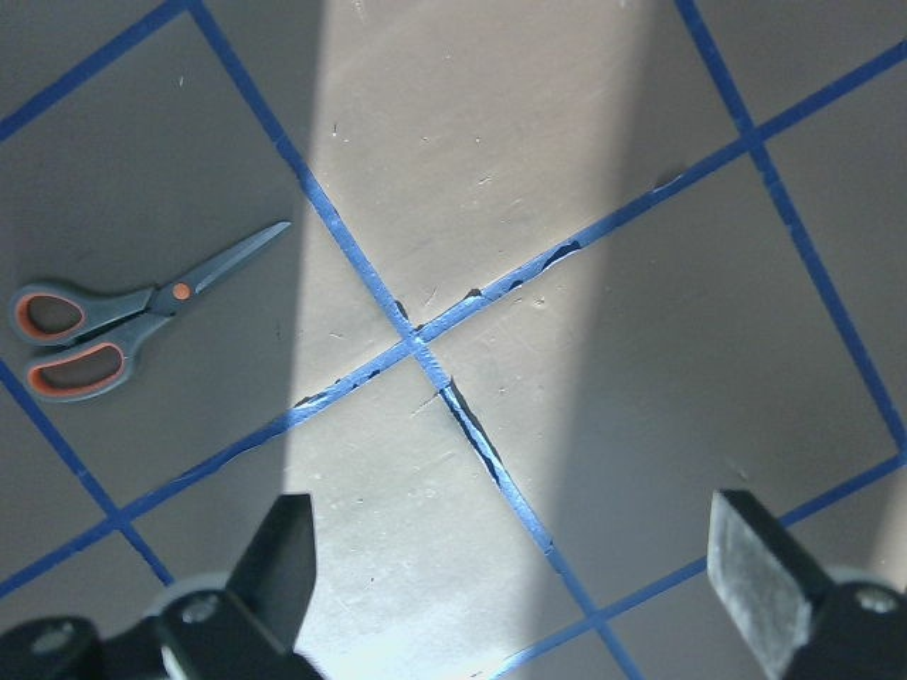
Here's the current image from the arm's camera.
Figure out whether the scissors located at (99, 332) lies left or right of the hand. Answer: left
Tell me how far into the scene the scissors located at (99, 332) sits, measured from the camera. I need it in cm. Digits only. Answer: 41.4
